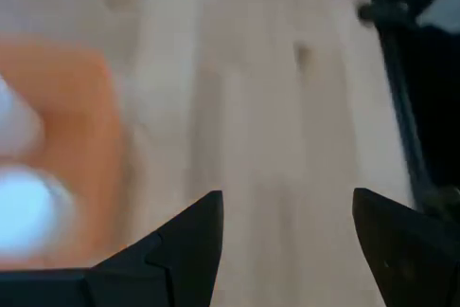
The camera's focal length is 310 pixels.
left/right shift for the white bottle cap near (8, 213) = left: 117 millimetres
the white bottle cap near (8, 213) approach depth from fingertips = 15 millimetres
